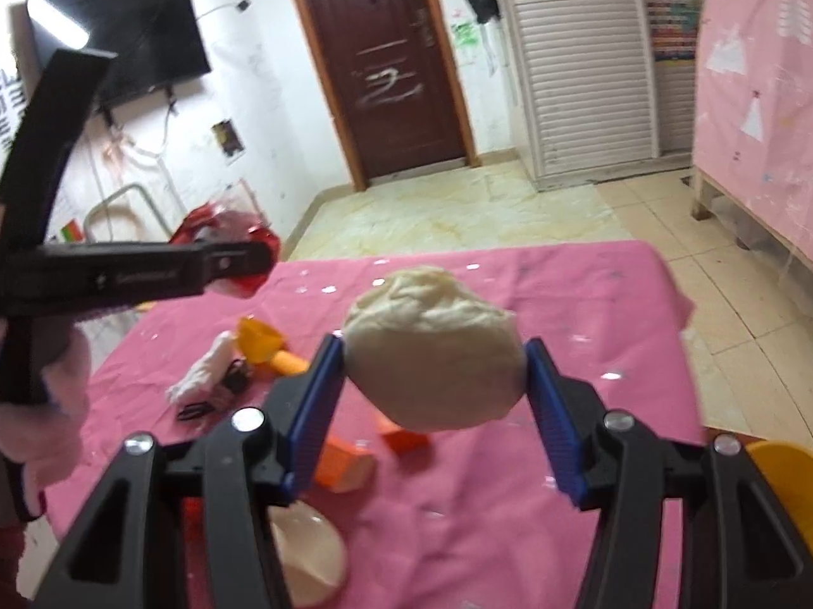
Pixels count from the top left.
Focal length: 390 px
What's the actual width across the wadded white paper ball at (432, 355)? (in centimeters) 5.1 cm.
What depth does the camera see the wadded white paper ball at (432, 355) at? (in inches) 4.0 in.
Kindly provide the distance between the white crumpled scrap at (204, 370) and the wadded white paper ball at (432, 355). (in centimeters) 23.1 cm.
